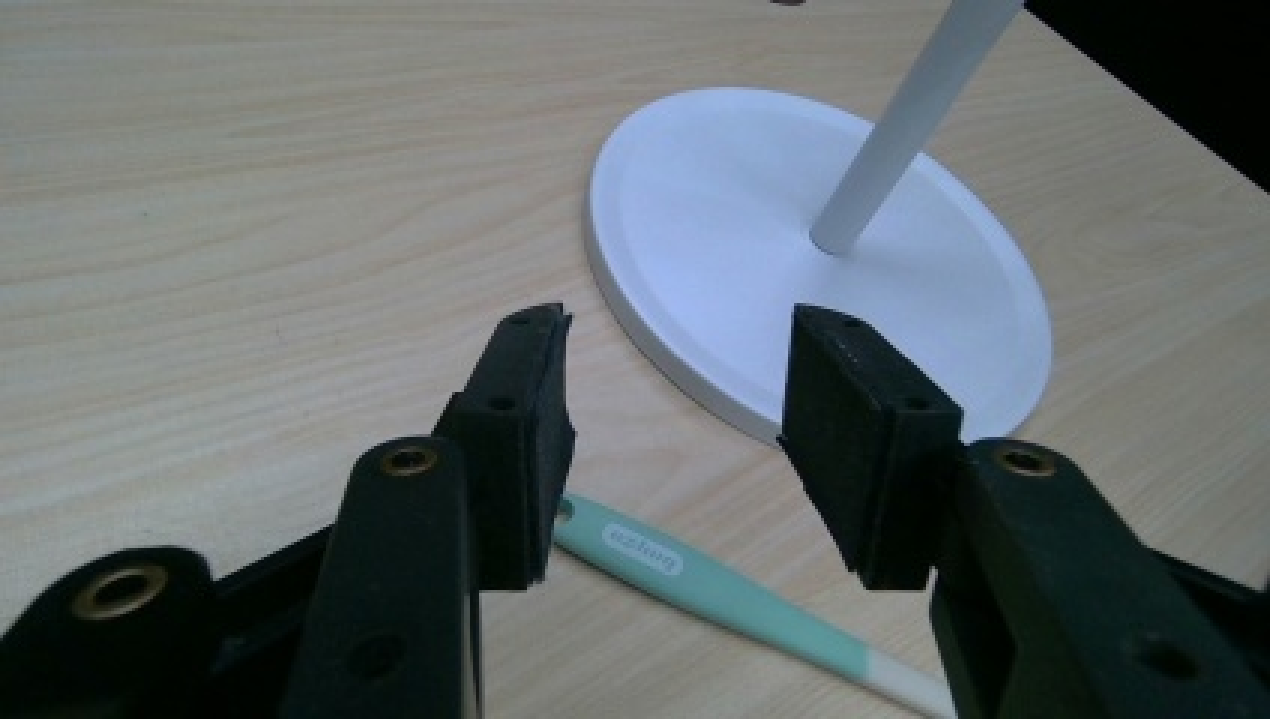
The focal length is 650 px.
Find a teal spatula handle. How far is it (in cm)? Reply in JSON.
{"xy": [642, 555], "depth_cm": 18.4}
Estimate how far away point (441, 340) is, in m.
0.22
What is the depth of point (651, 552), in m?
0.18
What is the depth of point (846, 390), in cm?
8.8
